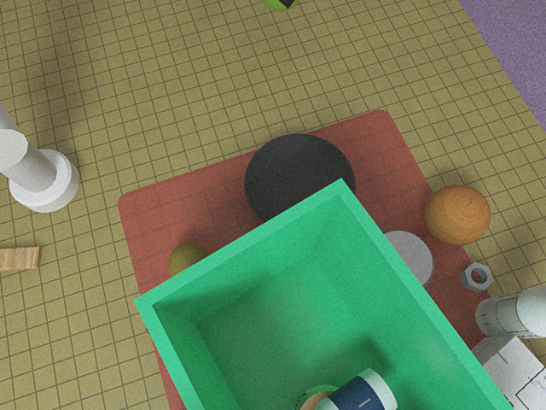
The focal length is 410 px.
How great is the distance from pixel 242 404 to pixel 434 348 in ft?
0.841

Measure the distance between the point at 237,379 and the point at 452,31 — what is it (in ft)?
2.096

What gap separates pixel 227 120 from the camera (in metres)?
0.631

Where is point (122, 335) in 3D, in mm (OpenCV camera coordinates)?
(-194, 168, 520)

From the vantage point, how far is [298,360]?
51.1cm

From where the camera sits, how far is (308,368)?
0.508m

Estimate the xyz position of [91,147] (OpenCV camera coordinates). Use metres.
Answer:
(-0.276, -0.088, 0.611)

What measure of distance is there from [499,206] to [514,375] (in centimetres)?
23.7

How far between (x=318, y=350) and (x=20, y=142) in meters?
0.426

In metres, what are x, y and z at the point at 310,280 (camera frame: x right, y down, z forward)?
(0.050, 0.100, 0.545)

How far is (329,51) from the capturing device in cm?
67.9

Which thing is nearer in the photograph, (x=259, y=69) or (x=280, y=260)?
(x=280, y=260)

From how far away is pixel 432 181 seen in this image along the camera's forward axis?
603mm

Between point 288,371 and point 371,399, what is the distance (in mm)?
116

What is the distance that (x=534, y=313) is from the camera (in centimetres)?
42.8

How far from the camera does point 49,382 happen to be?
0.498 meters

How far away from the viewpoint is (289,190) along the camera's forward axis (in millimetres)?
587

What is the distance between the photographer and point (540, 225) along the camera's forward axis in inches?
23.00

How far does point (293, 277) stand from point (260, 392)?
14.6 centimetres
